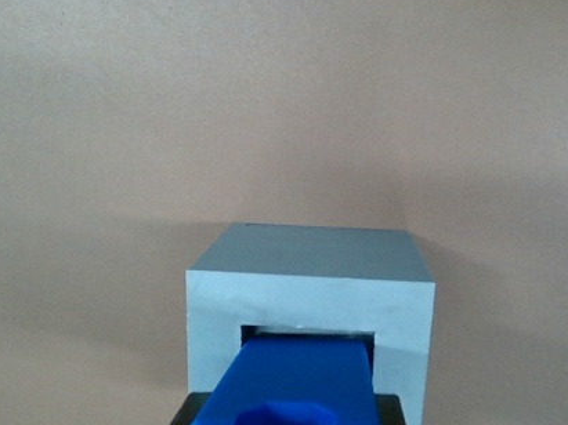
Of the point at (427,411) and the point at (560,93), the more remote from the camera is the point at (427,411).
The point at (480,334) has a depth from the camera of 10.6 inches.
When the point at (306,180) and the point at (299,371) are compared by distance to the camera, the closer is the point at (299,371).
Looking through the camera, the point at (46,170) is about 11.0 inches away.
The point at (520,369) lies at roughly 10.7 inches from the camera.
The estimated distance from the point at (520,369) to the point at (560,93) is 5.7 inches.
